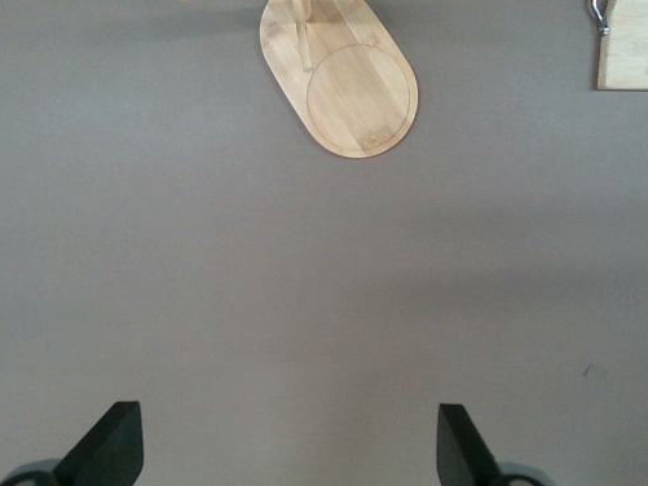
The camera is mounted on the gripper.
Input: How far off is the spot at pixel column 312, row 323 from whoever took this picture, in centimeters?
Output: 63.7 centimeters.
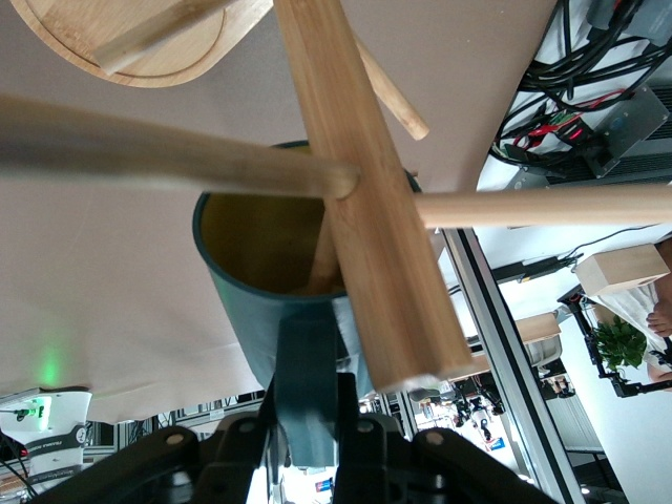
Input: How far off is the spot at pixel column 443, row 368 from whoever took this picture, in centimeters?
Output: 9.4 centimeters.
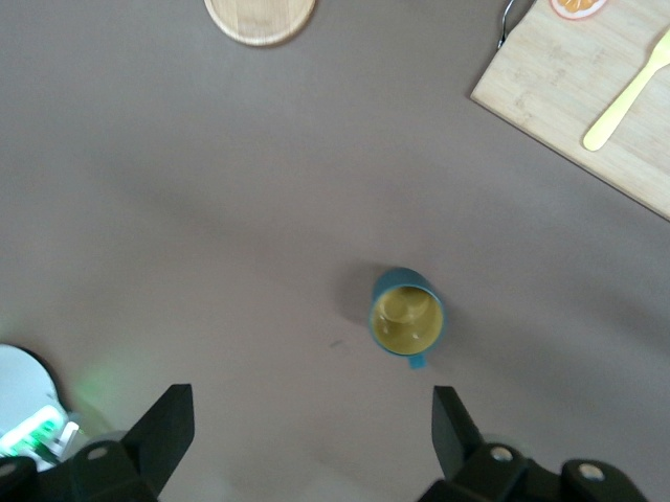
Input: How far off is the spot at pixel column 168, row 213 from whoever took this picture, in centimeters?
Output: 53.8 centimeters.
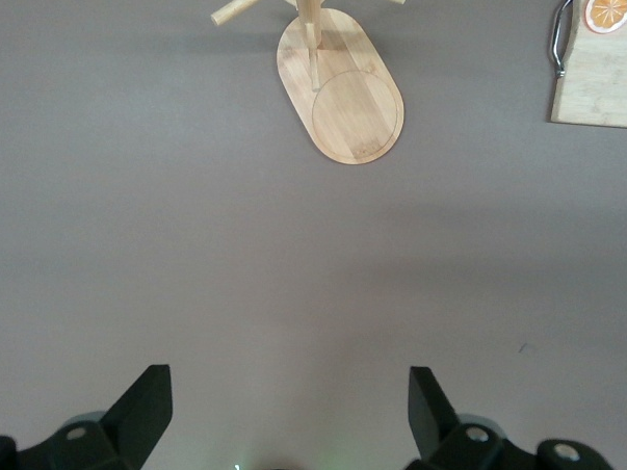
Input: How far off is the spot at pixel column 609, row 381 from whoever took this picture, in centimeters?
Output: 65.1 centimeters.
